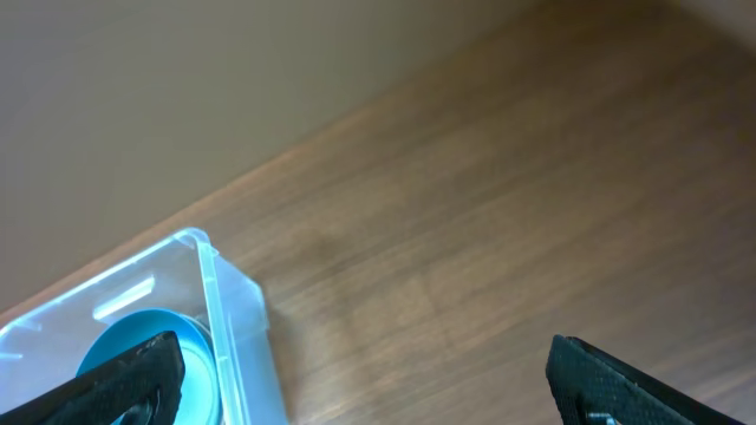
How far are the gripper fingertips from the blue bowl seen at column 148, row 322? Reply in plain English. About 43.8 cm.
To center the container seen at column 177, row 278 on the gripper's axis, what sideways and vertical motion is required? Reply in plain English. Go 23.6 cm to the left and 18.9 cm down.
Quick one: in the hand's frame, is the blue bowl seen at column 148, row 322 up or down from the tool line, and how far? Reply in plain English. Move 22.6 cm down.
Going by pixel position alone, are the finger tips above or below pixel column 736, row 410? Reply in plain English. In the camera image, the finger tips are above pixel column 736, row 410.
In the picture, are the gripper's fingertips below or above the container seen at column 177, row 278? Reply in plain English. The gripper's fingertips appear below the container seen at column 177, row 278 in the picture.
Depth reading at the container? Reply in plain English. The camera is 45.3 cm from the container.
